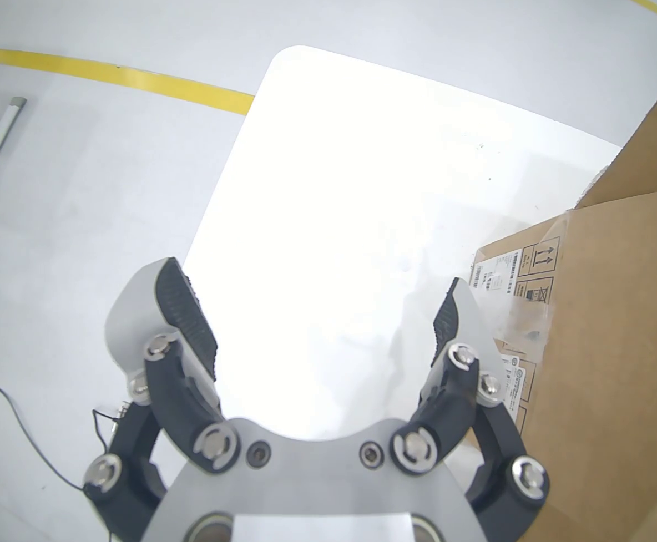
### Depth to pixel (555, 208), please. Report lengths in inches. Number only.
16

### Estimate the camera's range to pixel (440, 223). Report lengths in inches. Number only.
15

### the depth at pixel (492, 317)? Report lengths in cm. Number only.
31

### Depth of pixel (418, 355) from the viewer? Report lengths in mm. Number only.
368

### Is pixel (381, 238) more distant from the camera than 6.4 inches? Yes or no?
Yes

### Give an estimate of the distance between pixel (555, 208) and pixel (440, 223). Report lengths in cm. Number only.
18

